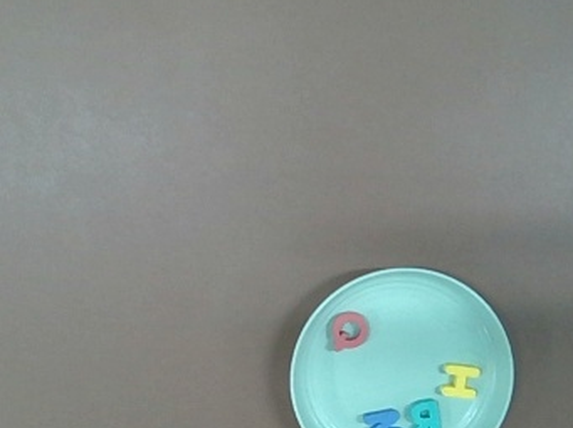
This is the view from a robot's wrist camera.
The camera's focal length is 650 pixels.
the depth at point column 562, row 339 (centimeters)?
60.4 centimeters
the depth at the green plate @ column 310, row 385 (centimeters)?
58.4 centimeters
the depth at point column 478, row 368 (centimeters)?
59.2 centimeters
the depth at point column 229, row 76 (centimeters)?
58.0 centimeters
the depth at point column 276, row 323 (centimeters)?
59.1 centimeters
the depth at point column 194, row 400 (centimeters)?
59.0 centimeters
